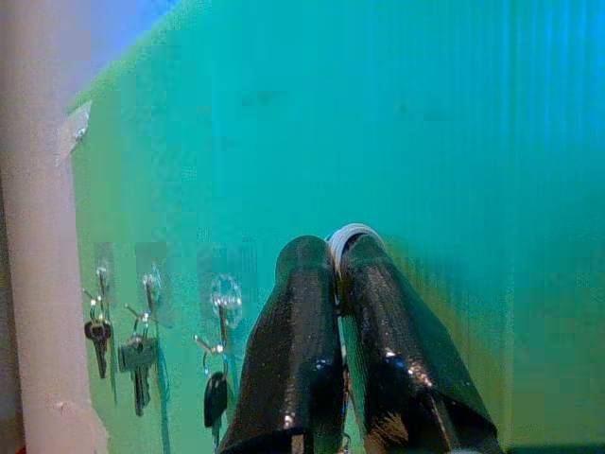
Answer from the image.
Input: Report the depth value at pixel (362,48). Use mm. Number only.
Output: 119
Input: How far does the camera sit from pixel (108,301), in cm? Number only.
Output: 33.0
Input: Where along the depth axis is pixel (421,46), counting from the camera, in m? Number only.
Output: 0.105
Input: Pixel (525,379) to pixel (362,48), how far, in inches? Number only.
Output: 4.0
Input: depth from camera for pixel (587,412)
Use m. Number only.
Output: 0.087
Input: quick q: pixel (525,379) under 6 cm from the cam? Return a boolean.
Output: false
